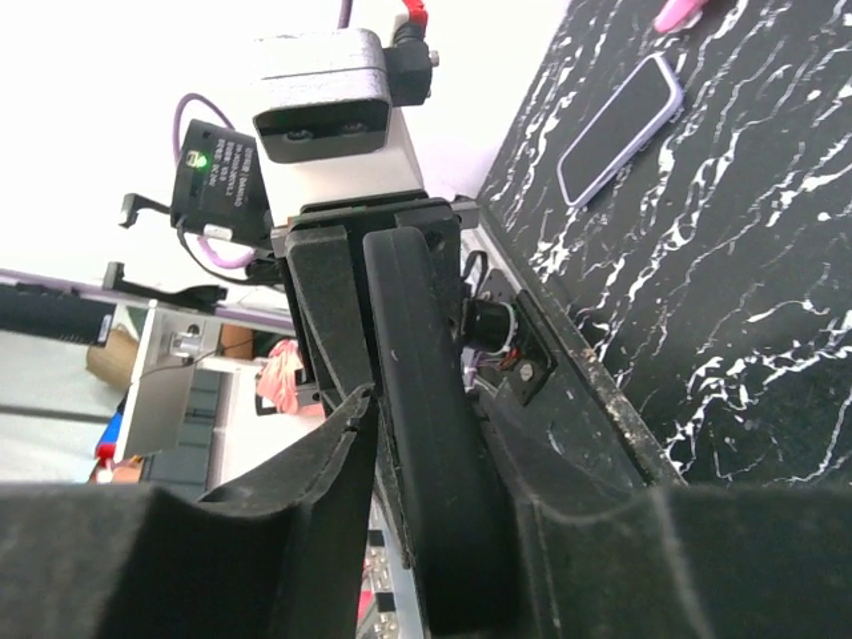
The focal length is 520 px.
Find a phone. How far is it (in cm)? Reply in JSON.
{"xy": [646, 100], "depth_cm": 48.3}
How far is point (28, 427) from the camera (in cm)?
272.2
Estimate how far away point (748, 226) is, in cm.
37.6
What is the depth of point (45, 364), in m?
3.00
